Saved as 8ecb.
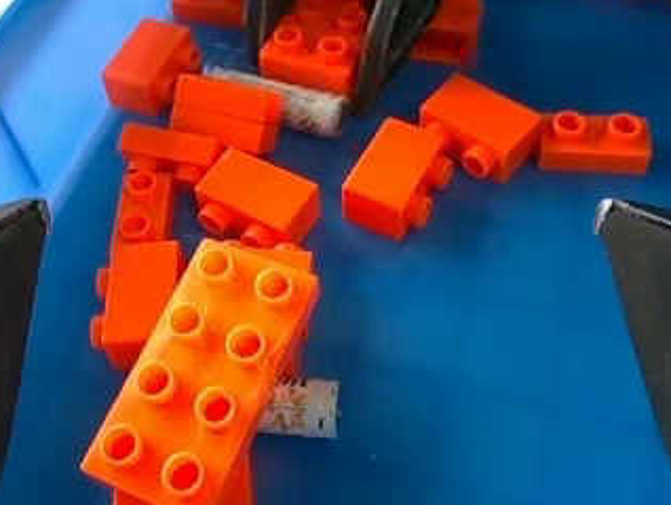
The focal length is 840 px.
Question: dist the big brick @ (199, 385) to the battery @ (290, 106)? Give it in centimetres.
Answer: 10.0cm

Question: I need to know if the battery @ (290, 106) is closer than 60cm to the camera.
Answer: yes

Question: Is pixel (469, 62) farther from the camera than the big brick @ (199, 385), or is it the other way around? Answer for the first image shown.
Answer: pixel (469, 62)

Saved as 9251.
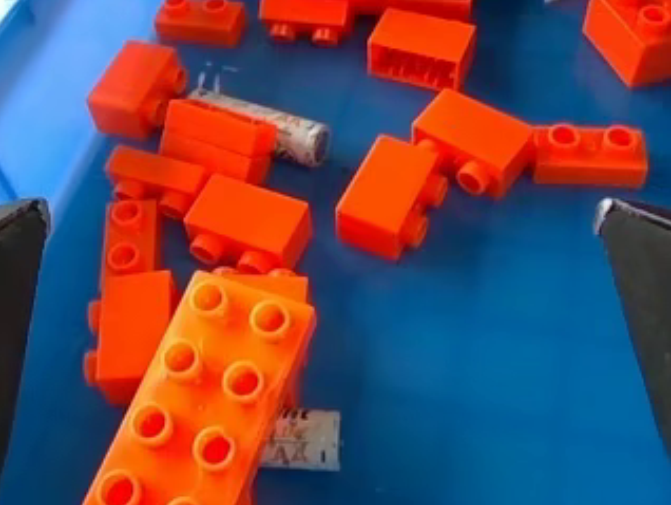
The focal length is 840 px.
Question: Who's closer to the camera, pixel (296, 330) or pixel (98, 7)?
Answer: pixel (296, 330)

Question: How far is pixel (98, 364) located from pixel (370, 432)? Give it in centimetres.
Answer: 6.6cm

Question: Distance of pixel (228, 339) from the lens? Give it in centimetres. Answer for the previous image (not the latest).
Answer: 18.0cm

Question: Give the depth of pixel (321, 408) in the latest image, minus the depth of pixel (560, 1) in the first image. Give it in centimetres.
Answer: -7.6cm

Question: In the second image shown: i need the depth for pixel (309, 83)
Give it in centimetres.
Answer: 26.4cm

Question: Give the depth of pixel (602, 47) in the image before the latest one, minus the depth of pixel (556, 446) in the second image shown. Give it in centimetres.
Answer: 7.0cm

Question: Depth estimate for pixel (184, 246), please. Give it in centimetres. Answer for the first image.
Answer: 22.8cm

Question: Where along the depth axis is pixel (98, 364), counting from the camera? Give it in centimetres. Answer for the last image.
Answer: 19.6cm

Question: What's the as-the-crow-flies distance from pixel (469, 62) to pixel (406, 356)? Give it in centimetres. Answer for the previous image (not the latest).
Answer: 10.5cm

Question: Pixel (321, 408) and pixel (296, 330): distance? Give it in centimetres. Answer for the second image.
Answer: 2.9cm

